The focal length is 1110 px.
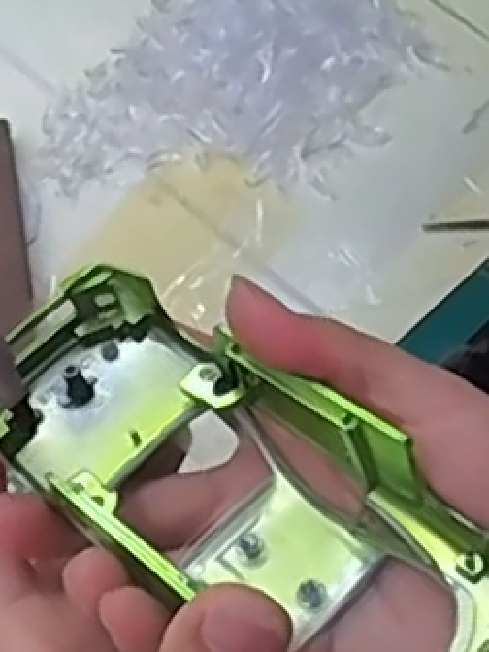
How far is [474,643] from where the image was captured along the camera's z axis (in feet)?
0.687

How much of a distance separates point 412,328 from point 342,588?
0.151 metres

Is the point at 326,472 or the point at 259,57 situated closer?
the point at 326,472

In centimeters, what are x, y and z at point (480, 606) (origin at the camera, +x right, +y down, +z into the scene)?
(4.6, 5.4, 21.4)

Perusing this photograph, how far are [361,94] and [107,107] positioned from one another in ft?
0.304

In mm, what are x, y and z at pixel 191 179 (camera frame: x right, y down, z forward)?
(-19, -51, 392)

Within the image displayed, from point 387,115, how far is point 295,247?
0.065 meters

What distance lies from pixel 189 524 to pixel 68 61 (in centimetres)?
22.7

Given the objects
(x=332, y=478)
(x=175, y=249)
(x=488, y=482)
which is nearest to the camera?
(x=488, y=482)

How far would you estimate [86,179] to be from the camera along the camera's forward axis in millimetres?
390

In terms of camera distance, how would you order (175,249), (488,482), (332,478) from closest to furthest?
(488,482) < (332,478) < (175,249)

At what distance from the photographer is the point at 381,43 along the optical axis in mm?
421

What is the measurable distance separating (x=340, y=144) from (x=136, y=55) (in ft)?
0.271

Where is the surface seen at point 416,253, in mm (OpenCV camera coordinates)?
(58, -25, 384)

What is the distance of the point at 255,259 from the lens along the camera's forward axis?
38.1 centimetres

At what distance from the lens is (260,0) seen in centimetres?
41.6

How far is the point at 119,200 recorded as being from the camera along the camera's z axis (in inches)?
15.25

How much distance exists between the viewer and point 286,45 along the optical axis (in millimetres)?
411

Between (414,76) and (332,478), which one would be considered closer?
(332,478)

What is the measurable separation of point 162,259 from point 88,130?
0.191 feet

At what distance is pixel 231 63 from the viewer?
0.407 metres

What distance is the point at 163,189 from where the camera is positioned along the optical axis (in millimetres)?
390
